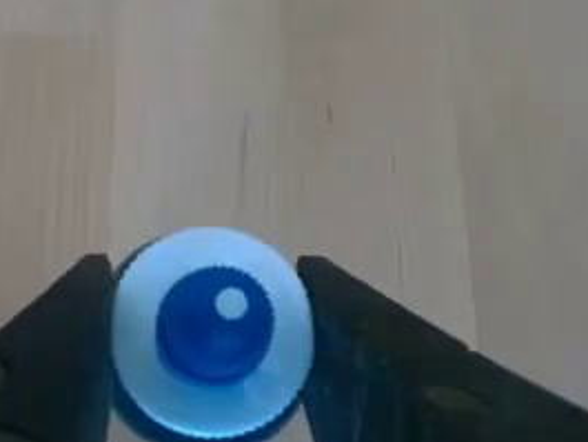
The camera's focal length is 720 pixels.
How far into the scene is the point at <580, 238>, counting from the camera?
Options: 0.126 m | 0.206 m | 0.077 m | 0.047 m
0.206 m
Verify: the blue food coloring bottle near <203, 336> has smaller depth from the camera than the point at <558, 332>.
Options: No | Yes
Yes
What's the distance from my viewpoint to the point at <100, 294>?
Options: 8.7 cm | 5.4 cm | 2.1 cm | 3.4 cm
8.7 cm
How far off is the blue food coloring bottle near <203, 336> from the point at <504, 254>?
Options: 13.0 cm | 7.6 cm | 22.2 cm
13.0 cm
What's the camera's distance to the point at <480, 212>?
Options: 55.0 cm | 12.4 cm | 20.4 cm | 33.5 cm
20.4 cm
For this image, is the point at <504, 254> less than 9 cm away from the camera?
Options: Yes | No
No
